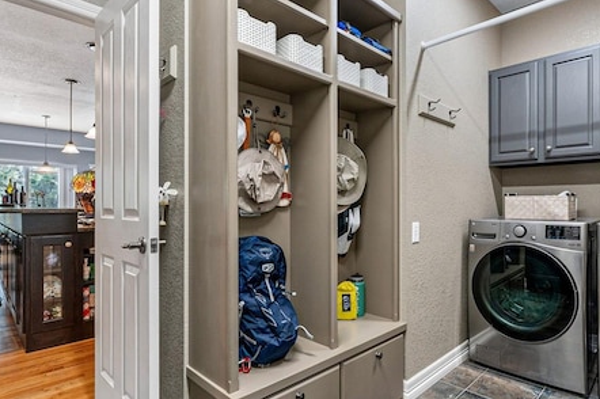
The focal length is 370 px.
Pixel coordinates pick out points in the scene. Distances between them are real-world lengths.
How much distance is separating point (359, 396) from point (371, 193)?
1.07 meters

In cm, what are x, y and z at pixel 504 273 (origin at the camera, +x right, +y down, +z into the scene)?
(132, 48, 225)

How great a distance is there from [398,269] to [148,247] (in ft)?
4.13

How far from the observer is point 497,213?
2940 millimetres

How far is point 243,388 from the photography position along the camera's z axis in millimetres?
1395

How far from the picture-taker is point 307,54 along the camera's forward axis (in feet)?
5.45

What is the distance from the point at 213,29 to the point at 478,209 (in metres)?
2.18

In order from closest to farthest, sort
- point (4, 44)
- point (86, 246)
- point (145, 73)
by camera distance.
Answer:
point (145, 73), point (86, 246), point (4, 44)

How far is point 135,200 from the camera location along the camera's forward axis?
1.63m

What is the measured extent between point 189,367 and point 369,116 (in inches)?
62.3

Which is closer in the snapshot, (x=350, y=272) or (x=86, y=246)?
(x=350, y=272)

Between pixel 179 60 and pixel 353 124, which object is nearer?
pixel 179 60

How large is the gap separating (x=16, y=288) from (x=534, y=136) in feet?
14.3

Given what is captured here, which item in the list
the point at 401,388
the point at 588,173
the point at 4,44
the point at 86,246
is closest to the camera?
the point at 401,388

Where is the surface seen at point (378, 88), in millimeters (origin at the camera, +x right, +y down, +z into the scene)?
(436, -606, 2001)

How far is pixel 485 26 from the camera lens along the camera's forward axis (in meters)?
1.87

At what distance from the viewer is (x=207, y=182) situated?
1495 mm

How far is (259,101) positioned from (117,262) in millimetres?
997

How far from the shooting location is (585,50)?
2.26 m

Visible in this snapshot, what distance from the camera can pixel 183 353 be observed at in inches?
65.0

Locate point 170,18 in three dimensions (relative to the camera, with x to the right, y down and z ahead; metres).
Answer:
(-0.56, -0.80, 1.74)

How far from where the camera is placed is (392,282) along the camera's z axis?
2.04 m

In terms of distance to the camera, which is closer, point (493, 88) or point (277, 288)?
point (277, 288)
